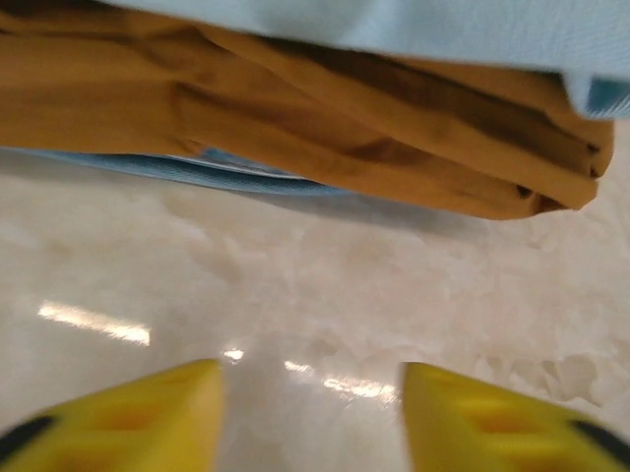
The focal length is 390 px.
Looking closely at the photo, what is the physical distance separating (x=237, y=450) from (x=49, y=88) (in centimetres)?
14.8

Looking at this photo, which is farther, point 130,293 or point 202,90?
point 130,293

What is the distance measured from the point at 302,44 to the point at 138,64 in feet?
0.162

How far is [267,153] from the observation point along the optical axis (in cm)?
13.6

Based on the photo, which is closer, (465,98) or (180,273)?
(465,98)

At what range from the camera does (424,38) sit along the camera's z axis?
99 mm

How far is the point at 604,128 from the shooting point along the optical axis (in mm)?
135

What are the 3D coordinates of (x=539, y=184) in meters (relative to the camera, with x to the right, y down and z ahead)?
(0.081, -0.019, 0.134)

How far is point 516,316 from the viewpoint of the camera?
214mm

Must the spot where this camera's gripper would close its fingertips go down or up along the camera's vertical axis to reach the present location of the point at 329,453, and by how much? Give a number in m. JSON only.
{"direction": "down", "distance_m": 0.060}

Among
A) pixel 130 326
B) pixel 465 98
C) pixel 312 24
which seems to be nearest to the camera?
pixel 312 24

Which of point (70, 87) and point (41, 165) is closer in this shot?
point (70, 87)

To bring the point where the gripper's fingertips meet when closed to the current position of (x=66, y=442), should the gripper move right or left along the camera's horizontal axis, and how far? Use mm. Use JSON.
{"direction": "left", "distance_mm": 38}

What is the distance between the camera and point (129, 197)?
0.171 m

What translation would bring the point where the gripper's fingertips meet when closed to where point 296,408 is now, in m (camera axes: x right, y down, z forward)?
(-0.006, 0.040, 0.076)

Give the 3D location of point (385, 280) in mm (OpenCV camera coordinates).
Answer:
(39, 21, 197)

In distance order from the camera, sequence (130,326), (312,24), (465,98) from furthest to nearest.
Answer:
(130,326) → (465,98) → (312,24)

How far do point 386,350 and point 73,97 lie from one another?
0.163m

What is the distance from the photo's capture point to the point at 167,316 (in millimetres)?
164

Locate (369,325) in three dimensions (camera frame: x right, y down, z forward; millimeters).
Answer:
(30, 42, 188)

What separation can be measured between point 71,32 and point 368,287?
0.502 ft

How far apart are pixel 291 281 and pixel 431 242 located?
0.081 metres

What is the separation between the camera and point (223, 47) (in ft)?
0.362

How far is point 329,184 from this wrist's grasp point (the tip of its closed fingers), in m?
0.075

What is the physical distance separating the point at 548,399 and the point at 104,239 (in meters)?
0.237

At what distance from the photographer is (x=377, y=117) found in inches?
4.70

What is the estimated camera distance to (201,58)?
0.383ft
